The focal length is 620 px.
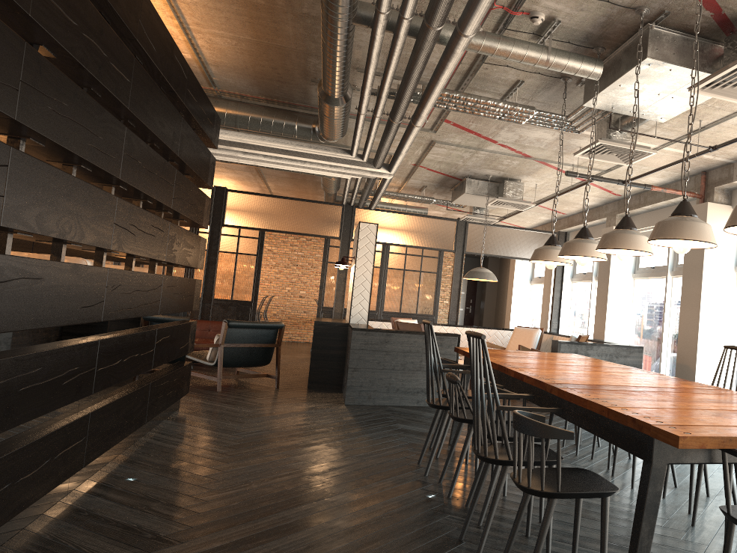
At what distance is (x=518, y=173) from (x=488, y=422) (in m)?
6.19

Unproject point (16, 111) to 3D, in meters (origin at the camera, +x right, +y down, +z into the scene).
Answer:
(-1.20, -0.59, 2.73)

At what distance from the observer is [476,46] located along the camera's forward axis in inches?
160

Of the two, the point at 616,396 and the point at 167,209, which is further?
the point at 167,209

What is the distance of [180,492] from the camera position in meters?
3.91

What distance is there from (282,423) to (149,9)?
3.38 meters

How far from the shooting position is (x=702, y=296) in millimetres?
6718

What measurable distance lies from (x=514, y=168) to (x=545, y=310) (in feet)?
16.1

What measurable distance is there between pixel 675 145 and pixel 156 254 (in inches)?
195

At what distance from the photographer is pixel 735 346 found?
11.9 ft

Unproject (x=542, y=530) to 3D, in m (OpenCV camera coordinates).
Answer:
(0.64, 0.97, 2.29)

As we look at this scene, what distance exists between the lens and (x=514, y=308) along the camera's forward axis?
15.1m

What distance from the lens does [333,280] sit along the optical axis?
1233cm

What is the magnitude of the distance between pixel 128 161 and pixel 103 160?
0.39 meters

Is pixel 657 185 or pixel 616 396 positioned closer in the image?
pixel 616 396

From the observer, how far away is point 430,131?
282 inches

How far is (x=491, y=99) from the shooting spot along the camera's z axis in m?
5.25

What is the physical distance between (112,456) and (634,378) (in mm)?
3335

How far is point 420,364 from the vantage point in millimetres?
7104

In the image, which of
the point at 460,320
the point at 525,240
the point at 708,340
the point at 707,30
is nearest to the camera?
the point at 707,30

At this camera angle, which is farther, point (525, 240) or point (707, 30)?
point (525, 240)

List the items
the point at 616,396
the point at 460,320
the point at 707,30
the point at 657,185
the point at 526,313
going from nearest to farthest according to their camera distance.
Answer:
1. the point at 616,396
2. the point at 707,30
3. the point at 657,185
4. the point at 526,313
5. the point at 460,320

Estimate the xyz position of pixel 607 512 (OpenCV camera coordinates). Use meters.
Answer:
(0.92, 0.94, 2.31)
